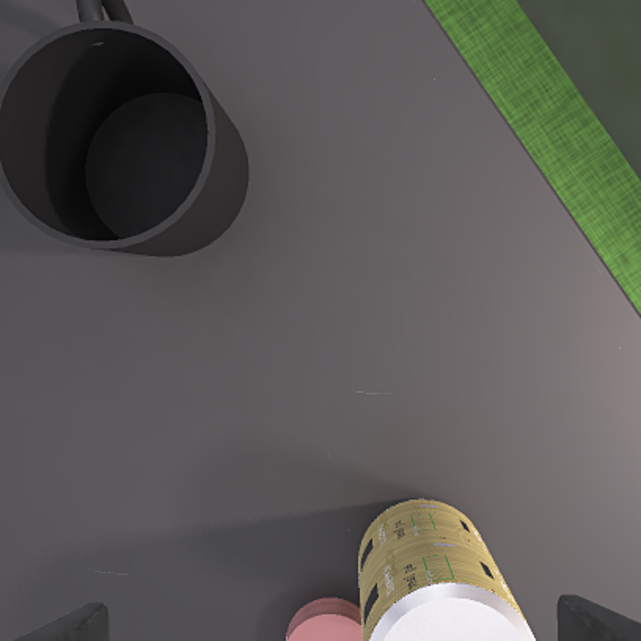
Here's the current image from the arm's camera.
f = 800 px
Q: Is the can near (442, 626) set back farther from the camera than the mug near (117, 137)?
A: no
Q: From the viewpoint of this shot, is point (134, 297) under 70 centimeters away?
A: yes
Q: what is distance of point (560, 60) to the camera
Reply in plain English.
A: From where the picture was taken, point (560, 60) is about 120.0 centimeters away.
